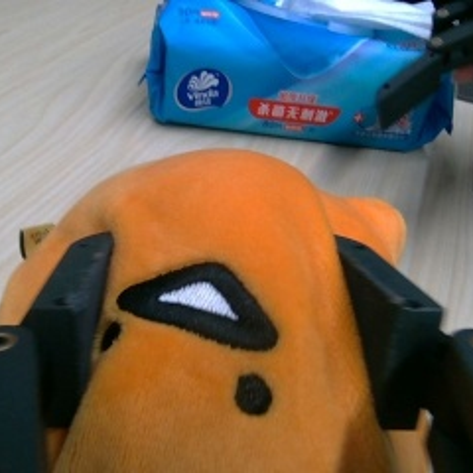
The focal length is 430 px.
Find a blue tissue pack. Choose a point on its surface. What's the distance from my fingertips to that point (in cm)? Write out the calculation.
Where the fingertips would meet: at (213, 265), depth ≈ 11.4 cm
Blue tissue pack: at (255, 71), depth ≈ 27.0 cm
Ahead = object depth - fingertip depth = 27.0 - 11.4 = 15.6 cm
Right of the fingertips ≈ 4.0 cm
Down from the fingertips ≈ -11.2 cm
Distance = √(ahead² + right² + down²) = √(15.6² + 4.0² + (-11.2)²) = 19.6 cm
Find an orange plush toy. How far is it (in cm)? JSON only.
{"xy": [227, 391], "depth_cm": 7.2}
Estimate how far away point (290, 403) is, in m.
0.072
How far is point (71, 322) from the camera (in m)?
0.070
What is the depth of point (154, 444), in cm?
6.8
